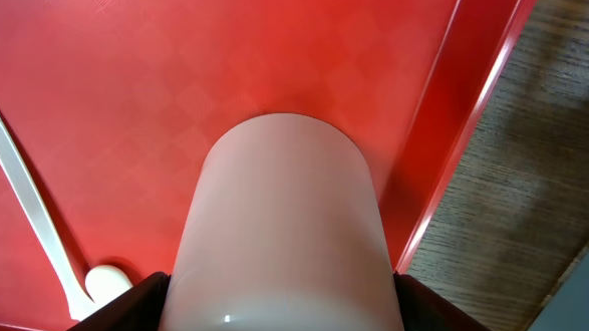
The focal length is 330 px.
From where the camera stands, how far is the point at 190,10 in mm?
112

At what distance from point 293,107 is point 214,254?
69 millimetres

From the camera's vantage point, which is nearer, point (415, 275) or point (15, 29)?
point (15, 29)

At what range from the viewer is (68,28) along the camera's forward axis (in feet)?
0.376

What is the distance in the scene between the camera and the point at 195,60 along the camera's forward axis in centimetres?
12.0

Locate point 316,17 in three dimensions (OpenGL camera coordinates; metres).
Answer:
(0.008, 0.051, -0.113)

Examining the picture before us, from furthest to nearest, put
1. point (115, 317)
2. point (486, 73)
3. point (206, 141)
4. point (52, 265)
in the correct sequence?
point (52, 265) > point (206, 141) > point (486, 73) > point (115, 317)

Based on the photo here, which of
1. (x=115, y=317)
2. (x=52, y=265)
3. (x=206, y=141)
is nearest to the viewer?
(x=115, y=317)

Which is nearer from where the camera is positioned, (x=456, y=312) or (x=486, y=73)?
(x=456, y=312)

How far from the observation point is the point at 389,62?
12.0 cm

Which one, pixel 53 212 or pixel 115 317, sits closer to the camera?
pixel 115 317

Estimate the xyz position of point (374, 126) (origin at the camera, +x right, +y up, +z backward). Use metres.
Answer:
(0.032, 0.015, -0.130)

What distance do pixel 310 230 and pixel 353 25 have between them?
7.5 cm

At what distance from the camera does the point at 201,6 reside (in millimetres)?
112

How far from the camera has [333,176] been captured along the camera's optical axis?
99 millimetres

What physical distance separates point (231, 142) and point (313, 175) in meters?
0.037

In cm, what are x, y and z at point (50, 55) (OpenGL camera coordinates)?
(-9.2, 4.2, -11.9)

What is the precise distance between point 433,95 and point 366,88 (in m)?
0.025

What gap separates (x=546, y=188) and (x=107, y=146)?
189 mm

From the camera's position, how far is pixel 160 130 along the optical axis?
0.131 meters

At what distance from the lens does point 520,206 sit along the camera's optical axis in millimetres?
148

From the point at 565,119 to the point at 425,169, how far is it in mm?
59

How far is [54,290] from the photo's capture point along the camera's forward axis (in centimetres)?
17.0
